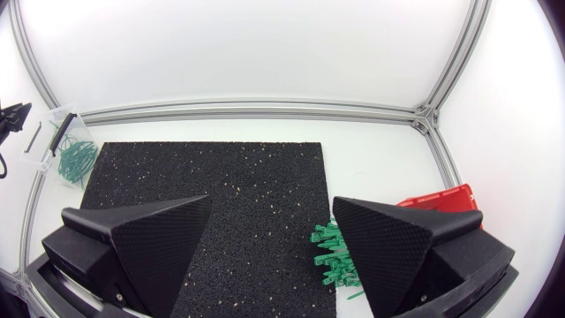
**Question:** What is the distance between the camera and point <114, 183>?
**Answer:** 0.364 m

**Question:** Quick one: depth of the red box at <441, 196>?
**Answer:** 0.248 m

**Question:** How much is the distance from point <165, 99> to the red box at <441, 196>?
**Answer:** 0.671 m

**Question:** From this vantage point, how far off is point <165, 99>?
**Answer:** 0.486 m

